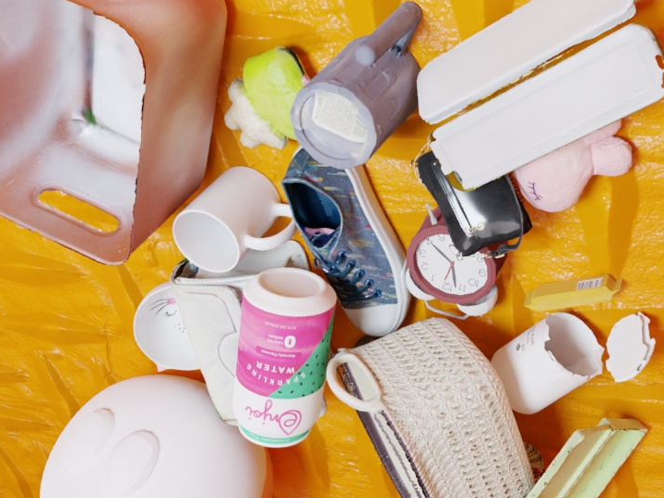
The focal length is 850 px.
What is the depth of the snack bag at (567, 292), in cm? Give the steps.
Endpoints: (524, 300), (622, 285)
Real size ~ 9.6 cm
Size in the image = sqrt((622 - 524)**2 + (300 - 285)**2) = 99 px
Depth = focal length * real size / size in the image = 850 * 9.6 / 99 = 82.4 cm
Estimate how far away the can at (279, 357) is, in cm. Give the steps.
Endpoints: (292, 267), (273, 448)
Real size ~ 18.0 cm
Size in the image = sqrt((292 - 273)**2 + (448 - 267)**2) = 182 px
Depth = focal length * real size / size in the image = 850 * 18.0 / 182 = 84.1 cm
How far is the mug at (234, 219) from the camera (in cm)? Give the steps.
Endpoints: (184, 257), (277, 190)
Real size ~ 11.6 cm
Size in the image = sqrt((277 - 184)**2 + (257 - 190)**2) = 115 px
Depth = focal length * real size / size in the image = 850 * 11.6 / 115 = 85.7 cm
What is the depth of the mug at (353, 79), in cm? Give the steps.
Endpoints: (295, 137), (421, 12)
Real size ~ 15.1 cm
Size in the image = sqrt((421 - 295)**2 + (137 - 12)**2) = 177 px
Depth = focal length * real size / size in the image = 850 * 15.1 / 177 = 72.5 cm
